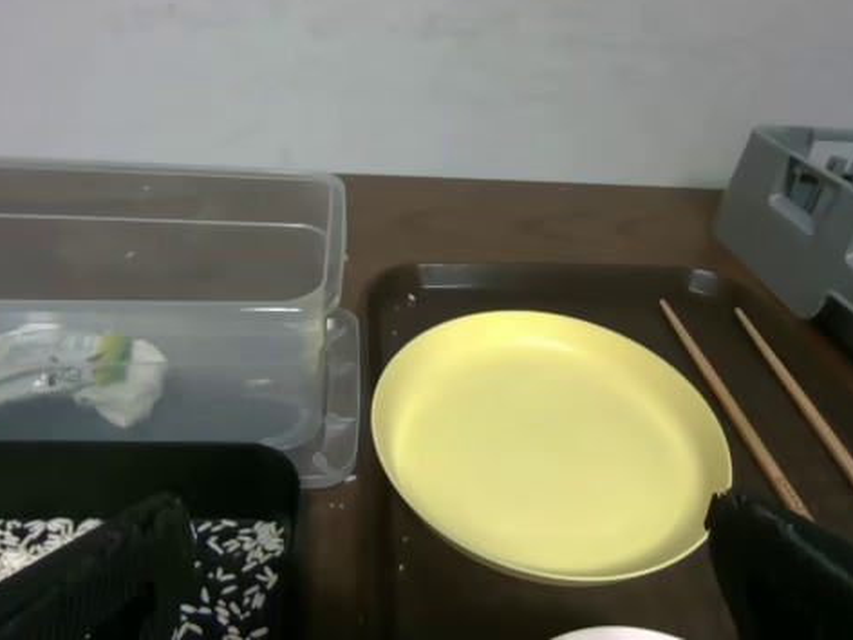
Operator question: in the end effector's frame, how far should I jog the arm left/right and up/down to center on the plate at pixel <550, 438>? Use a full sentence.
It's 2.2 in to the right and 5.1 in down in the gripper's frame.
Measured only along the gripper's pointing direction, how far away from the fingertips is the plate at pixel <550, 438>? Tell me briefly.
About 7.4 in, forward only.
